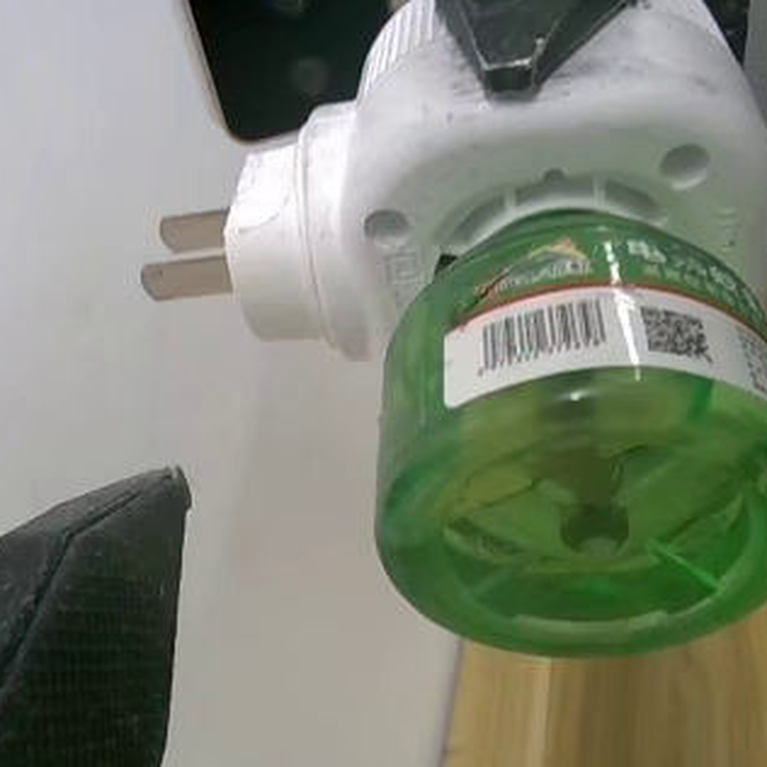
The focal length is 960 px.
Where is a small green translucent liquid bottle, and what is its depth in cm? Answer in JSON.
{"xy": [600, 484], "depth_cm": 9.7}
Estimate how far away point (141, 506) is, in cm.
9.3
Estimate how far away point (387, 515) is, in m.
0.101
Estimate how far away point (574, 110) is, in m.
0.111
